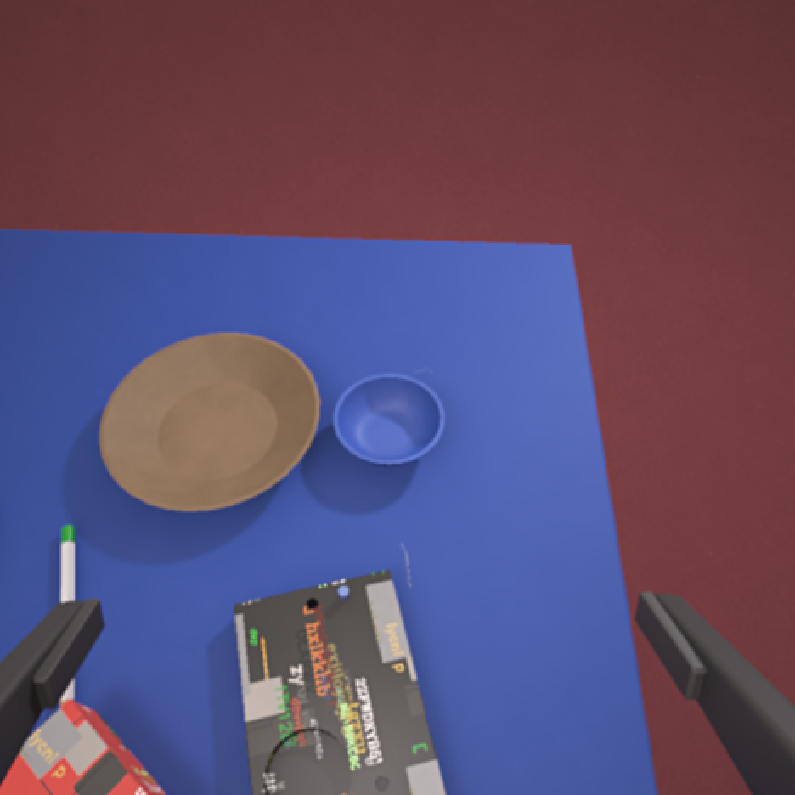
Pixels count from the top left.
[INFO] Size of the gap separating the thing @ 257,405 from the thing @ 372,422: 1.0cm
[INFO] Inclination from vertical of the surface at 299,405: 54°
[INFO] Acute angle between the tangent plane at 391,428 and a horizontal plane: 0°
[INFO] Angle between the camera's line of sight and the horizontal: 52°
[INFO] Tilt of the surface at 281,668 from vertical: 90°
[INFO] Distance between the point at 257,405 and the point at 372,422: 9.2cm
